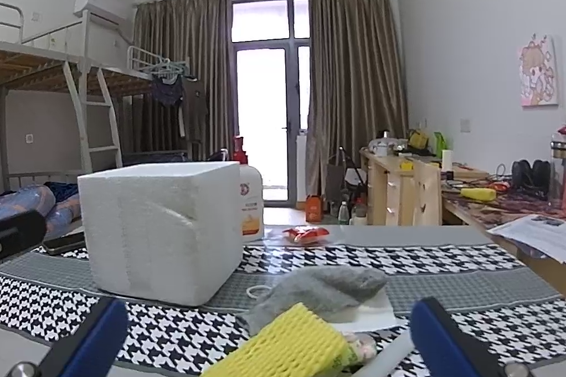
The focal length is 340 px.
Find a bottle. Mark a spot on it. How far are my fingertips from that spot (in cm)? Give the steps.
Where the fingertips would meet: at (271, 295), depth ≈ 12.9 cm
Bottle: at (250, 177), depth ≈ 61.7 cm
Ahead = object depth − fingertip depth = 61.7 − 12.9 = 48.8 cm
Right of the fingertips ≈ -3.4 cm
Down from the fingertips ≈ -8.0 cm
Distance = √(ahead² + right² + down²) = √(48.8² + (-3.4)² + (-8.0)²) = 49.6 cm
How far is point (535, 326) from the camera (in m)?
0.28
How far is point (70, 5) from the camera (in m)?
2.67
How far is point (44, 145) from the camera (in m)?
2.65
